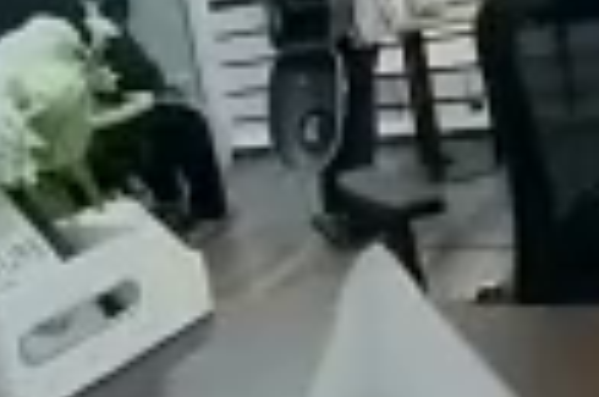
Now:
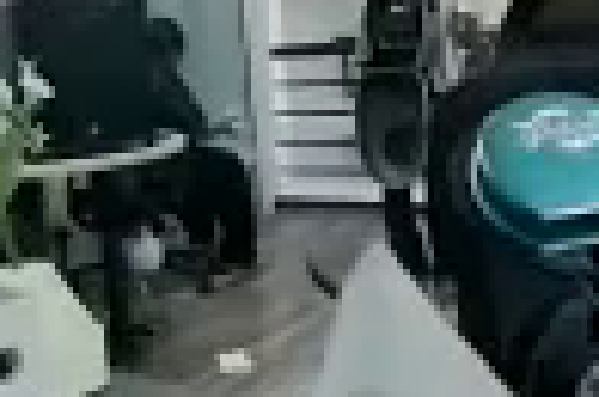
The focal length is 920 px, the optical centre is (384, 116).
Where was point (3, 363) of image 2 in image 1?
[114, 302]
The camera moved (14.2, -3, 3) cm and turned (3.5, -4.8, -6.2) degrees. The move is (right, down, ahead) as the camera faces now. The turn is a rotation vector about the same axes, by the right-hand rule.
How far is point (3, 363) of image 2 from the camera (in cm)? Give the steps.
In image 1: (114, 302)
Lens distortion: too large to triangulate
Depth ≈ 73.0 cm
